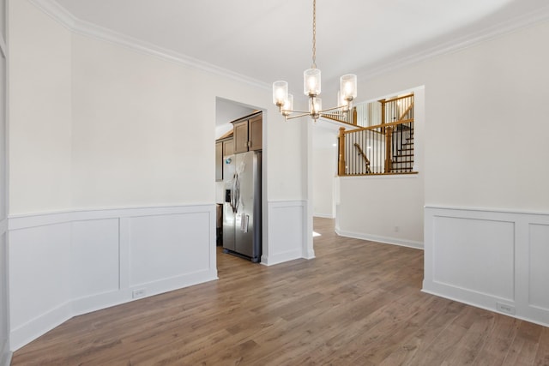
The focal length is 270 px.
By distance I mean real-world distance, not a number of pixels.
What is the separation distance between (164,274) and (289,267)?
1.73 m

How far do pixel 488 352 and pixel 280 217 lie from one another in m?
2.81

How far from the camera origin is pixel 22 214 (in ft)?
6.79

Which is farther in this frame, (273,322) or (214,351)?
(273,322)

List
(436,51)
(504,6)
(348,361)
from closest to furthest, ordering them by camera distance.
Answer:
(348,361) → (504,6) → (436,51)

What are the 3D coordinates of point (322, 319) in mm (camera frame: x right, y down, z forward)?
(431, 1236, 2420)

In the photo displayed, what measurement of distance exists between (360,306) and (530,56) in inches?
112

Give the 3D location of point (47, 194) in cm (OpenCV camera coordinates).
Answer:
(-193, 10, 228)

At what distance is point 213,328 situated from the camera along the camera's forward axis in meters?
2.25

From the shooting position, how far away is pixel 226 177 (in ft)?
15.9

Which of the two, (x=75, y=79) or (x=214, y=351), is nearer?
(x=214, y=351)

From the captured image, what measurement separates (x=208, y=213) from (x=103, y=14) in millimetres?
2274

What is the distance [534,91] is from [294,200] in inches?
120

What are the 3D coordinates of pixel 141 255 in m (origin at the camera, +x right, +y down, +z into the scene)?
(-1.44, 0.78, 2.88)

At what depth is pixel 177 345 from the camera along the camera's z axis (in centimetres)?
203

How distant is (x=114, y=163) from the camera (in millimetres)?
2723

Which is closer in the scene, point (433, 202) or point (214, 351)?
point (214, 351)

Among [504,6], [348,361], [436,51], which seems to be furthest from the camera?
[436,51]

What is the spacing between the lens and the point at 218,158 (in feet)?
19.2

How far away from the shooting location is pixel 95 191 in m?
2.62

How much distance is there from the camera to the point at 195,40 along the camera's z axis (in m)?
2.82

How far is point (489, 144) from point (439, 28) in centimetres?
124

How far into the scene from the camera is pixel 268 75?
12.1ft
